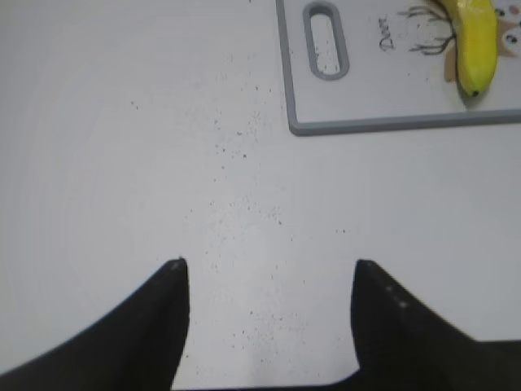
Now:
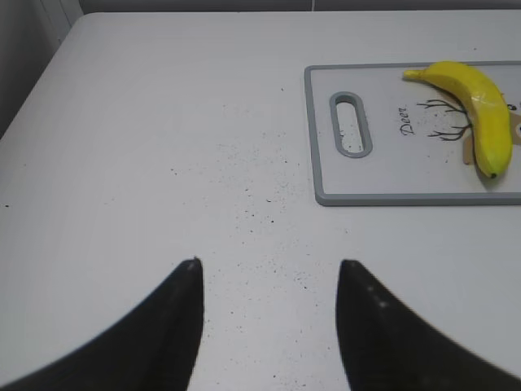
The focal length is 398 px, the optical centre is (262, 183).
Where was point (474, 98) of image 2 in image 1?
[460, 4]
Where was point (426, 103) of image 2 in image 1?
[408, 12]
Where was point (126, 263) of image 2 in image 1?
[92, 209]
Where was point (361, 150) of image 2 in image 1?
[337, 70]
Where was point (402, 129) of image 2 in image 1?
[382, 43]
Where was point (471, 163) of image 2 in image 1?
[453, 80]
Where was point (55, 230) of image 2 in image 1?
[12, 178]
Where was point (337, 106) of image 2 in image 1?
[311, 19]
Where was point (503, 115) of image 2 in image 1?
[490, 22]
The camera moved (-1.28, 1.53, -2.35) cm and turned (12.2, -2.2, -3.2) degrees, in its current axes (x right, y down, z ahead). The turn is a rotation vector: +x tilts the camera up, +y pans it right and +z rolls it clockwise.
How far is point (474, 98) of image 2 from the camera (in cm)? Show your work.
In image 1: (460, 4)
Lens distortion: small
Corrected for the turn = (460, 4) rotated by (-12.2, 2.2, 3.2) degrees = (473, 107)
Disparity in y = 107 − 98 = 9 px, too small to triangulate
Estimated depth ≈ 44.7 cm
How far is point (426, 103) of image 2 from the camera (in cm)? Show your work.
In image 1: (408, 12)
Lens distortion: small
Corrected for the turn = (408, 12) rotated by (-12.2, 2.2, 3.2) degrees = (422, 112)
Disparity in y = 112 − 103 = 9 px, too small to triangulate
Estimated depth ≈ 48.2 cm
